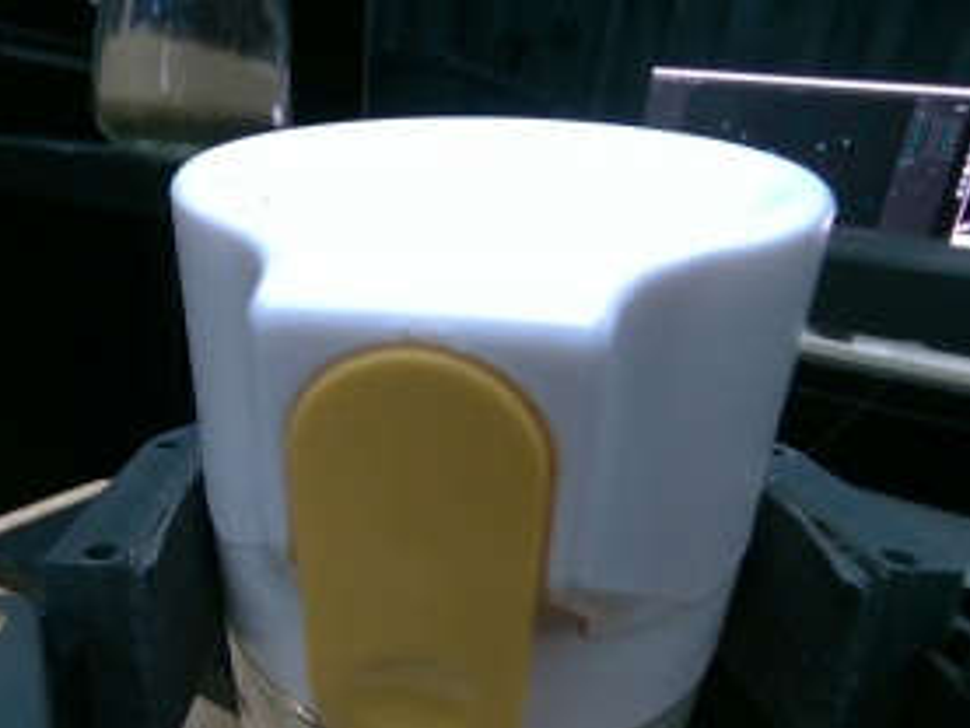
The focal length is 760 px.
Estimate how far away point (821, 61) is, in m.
1.61
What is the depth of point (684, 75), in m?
1.61
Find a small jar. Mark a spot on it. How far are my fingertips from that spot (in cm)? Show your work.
Where the fingertips would meet: at (454, 464), depth ≈ 11.2 cm
Small jar: at (190, 54), depth ≈ 21.9 cm
Ahead = object depth - fingertip depth = 21.9 - 11.2 = 10.7 cm
Right of the fingertips ≈ -6.8 cm
Down from the fingertips ≈ -11.2 cm
Distance = √(ahead² + right² + down²) = √(10.7² + (-6.8)² + (-11.2)²) = 16.9 cm
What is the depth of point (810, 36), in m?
1.61
